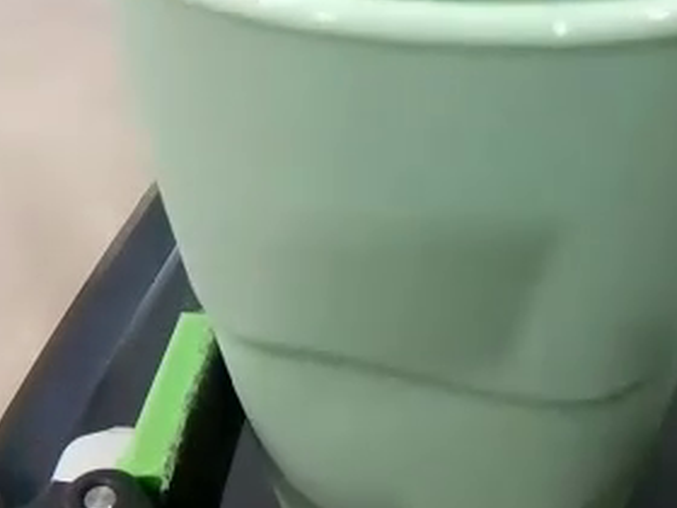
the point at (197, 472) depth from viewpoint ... 12cm
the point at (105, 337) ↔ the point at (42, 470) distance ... 5cm
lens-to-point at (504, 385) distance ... 8cm
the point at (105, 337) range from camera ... 26cm
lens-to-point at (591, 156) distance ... 6cm
